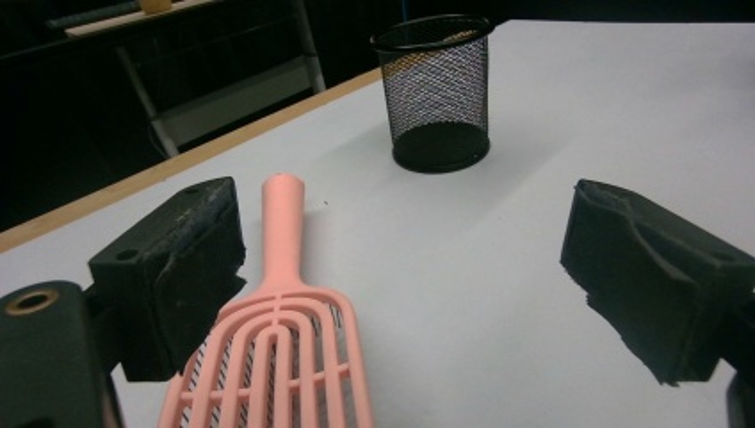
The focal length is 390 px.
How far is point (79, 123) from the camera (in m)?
1.337
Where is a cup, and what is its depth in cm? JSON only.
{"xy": [431, 49], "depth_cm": 25.0}
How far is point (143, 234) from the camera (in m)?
0.072
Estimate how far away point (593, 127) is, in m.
0.326
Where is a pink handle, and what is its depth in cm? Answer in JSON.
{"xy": [284, 186], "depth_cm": 25.9}
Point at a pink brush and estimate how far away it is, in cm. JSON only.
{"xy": [282, 387], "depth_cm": 13.6}
